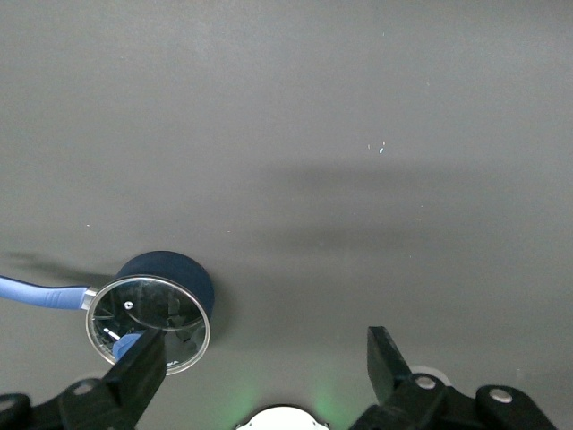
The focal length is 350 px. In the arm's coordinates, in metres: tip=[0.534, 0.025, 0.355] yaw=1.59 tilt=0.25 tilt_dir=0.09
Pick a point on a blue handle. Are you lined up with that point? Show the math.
Blue handle: pixel (58, 297)
Spot straight below the gripper: (276, 179)
Offset right in the picture ~ -0.302 m
Offset up in the picture ~ -0.138 m
Picture right, in the arm's axes = (cos(yaw), sin(yaw)) = (cos(1.59), sin(1.59)) = (-0.019, 1.000)
Picture up, in the arm's axes = (-sin(yaw), cos(yaw)) = (-1.000, -0.019)
Move = offset right * picture right + offset up * picture up = -0.302 * (-0.019, 1.000) + (-0.138) * (-1.000, -0.019) = (0.144, -0.299) m
Target = tip + move = (0.534, 0.025) + (0.144, -0.299) = (0.678, -0.274) m
Length of the move = sqrt(0.144**2 + (-0.299)**2) = 0.332 m
Lined up (within 0.02 m)? 0.332 >= 0.02, so no
